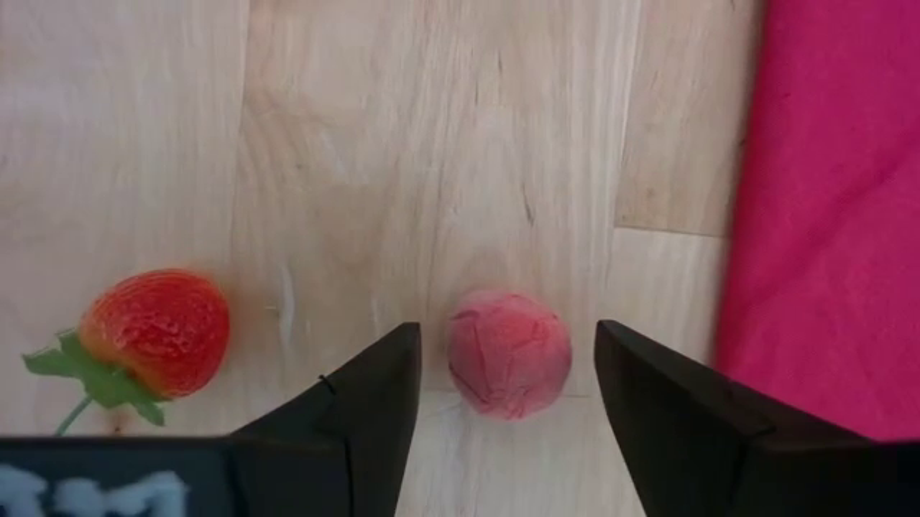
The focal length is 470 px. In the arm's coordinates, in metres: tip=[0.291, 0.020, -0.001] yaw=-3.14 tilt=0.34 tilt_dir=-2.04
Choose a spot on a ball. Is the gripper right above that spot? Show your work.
Ball: at (509, 346)
Going straight down, the gripper lands at: (506, 340)
Gap right in the image ≈ 0.000 m
Gap up in the image ≈ 0.000 m
Image right, in the arm's axes = (cos(yaw), sin(yaw)) = (cos(-3.14), sin(-3.14)) = (-1.000, -0.002)
Image up, in the arm's axes = (-sin(yaw), cos(yaw)) = (0.002, -1.000)
Move = gap right × image right + gap up × image up = 0.000 × (-1.000, -0.002) + 0.000 × (0.002, -1.000) = (0.000, 0.000) m
Target = tip + move = (0.291, 0.020) + (0.000, 0.000) = (0.291, 0.020) m
Length of the move = √(0.000² + 0.000²) = 0.000 m
Lined up (within 0.02 m)? 0.000 < 0.02, so yes
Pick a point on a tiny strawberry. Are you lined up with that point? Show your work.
Tiny strawberry: at (141, 352)
Going straight down, the gripper lands at: (506, 340)
Gap right in the image ≈ -0.073 m
Gap up in the image ≈ 0.003 m
Image right, in the arm's axes = (cos(yaw), sin(yaw)) = (cos(-3.14), sin(-3.14)) = (-1.000, -0.002)
Image up, in the arm's axes = (-sin(yaw), cos(yaw)) = (0.002, -1.000)
Move = gap right × image right + gap up × image up = -0.073 × (-1.000, -0.002) + 0.003 × (0.002, -1.000) = (0.073, -0.003) m
Target = tip + move = (0.291, 0.020) + (0.073, -0.003) = (0.364, 0.017) m
Length of the move = √(0.073² + (-0.003)²) = 0.073 m
Lined up (within 0.02 m)? 0.073 ≥ 0.02, so no
